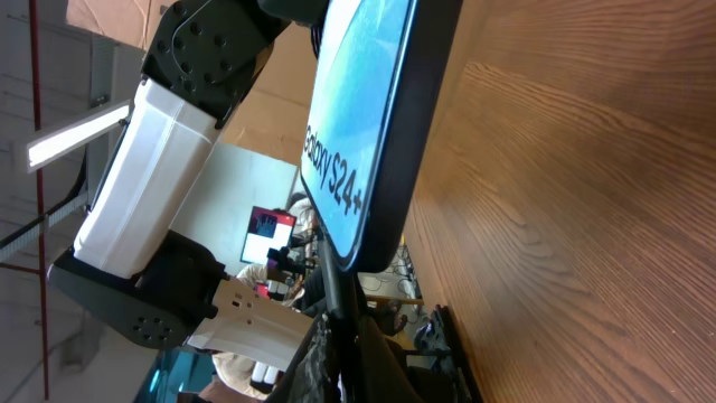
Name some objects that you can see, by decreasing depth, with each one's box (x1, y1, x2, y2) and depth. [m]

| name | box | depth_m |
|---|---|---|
| monitor | [241, 206, 296, 264] | 2.718 |
| cardboard box | [67, 0, 315, 165] | 0.836 |

